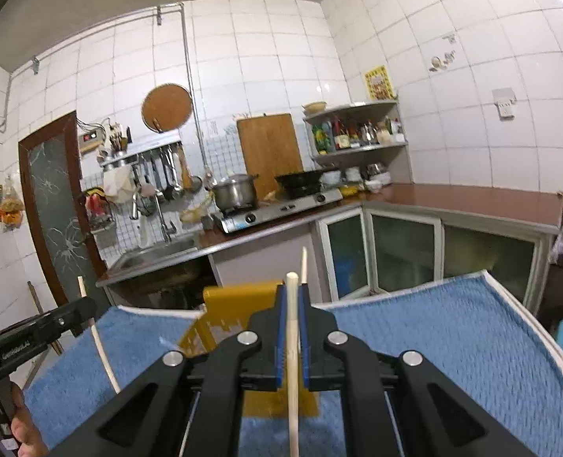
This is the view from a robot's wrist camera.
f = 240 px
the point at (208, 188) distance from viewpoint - 1.563 m
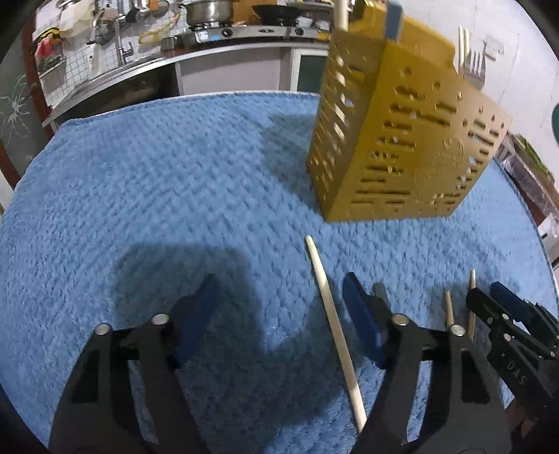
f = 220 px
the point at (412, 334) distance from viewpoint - 0.063 m
